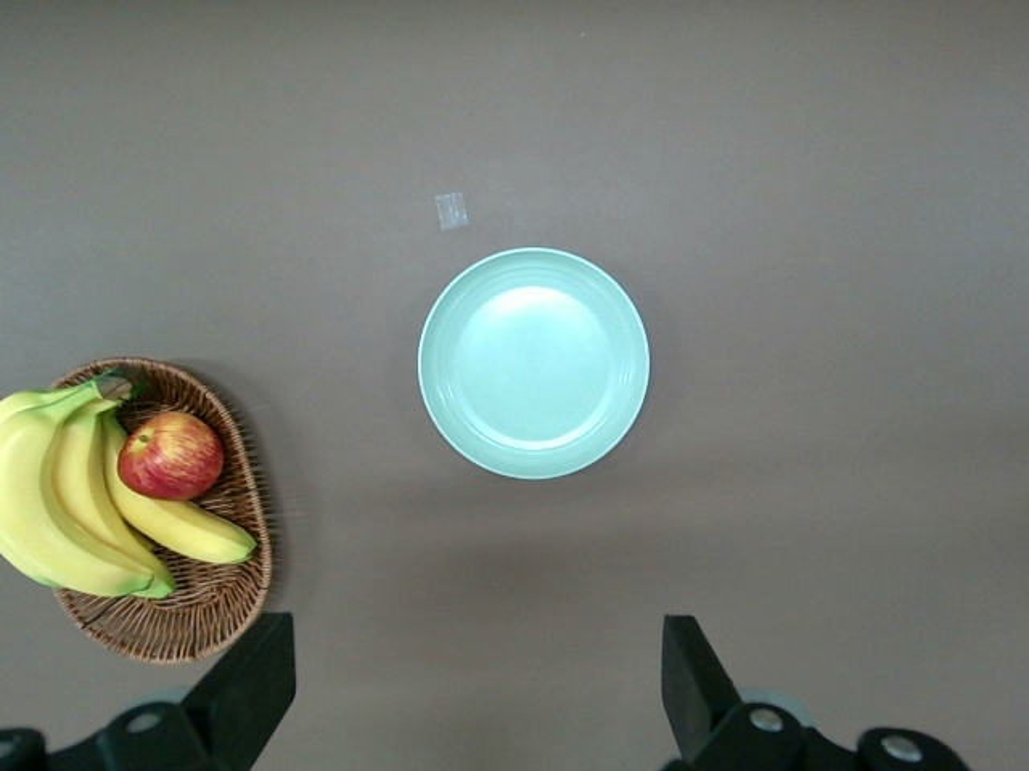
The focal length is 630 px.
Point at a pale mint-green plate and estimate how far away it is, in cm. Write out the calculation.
Position in the image: (532, 365)
Edge pixels: (417, 363), (650, 363)
Apparent span = 650 - 417 = 233 px
True span ≈ 19.9 cm
Depth = focal length · true span / apparent span = 630 · 19.9 / 233 = 53.8 cm
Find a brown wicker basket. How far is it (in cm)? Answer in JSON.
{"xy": [225, 596], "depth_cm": 57.4}
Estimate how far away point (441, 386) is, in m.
0.547
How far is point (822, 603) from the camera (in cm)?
56.7
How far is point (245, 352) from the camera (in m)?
0.564
